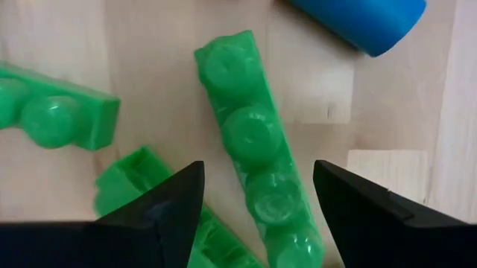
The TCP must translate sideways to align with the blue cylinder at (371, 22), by 4.6 cm right.
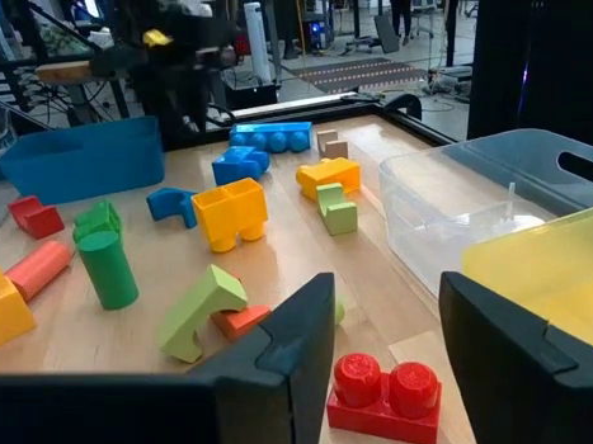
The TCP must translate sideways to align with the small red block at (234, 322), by 9.0 cm left.
